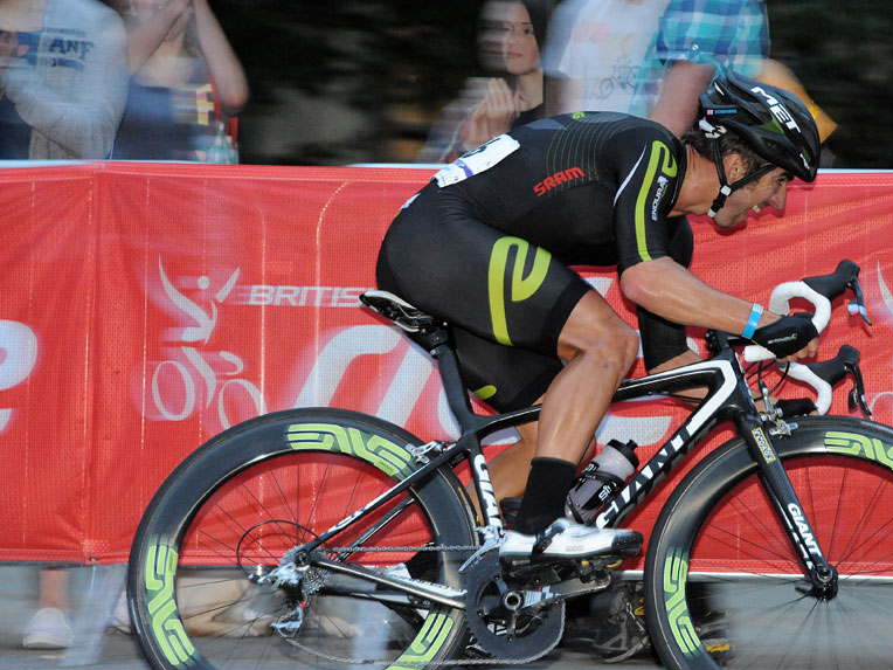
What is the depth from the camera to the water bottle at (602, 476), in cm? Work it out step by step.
Edges: (634, 442), (570, 517)
Real size parallel to the image plane ≈ 30.3 cm
Size in the image = √((634 − 570)² + (517 − 442)²) = 99 px
Focal length ≈ 2580 px
Depth = focal length × real size ÷ size in the image = 2580 × 30.3 ÷ 99 = 789.6 cm
